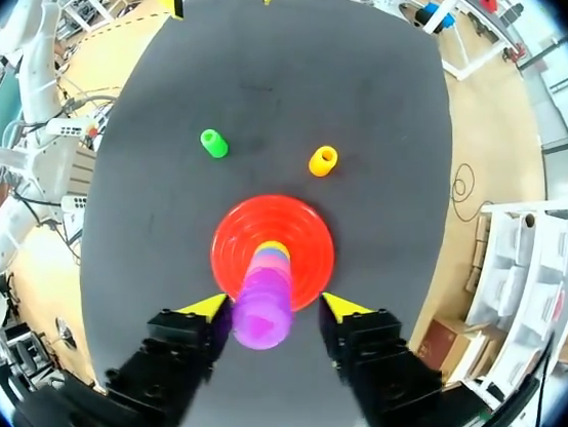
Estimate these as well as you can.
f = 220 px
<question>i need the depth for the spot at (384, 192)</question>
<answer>Around 0.308 metres</answer>
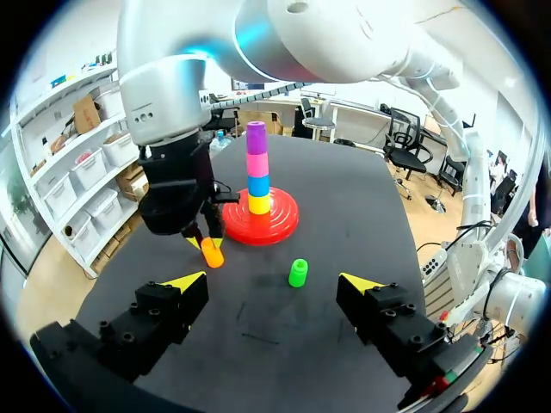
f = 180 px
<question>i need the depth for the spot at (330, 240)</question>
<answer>Around 0.375 metres</answer>
